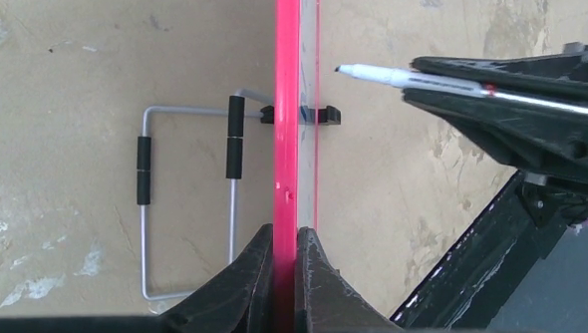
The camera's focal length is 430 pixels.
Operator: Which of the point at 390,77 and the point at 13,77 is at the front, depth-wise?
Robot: the point at 390,77
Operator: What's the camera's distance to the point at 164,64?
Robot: 34.5 cm
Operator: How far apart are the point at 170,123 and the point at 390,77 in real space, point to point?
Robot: 20.2 cm
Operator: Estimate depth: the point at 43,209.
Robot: 31.2 cm
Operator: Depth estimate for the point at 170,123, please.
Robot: 34.9 cm
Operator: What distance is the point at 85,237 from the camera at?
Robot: 32.4 cm
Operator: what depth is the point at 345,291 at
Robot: 8.9 cm
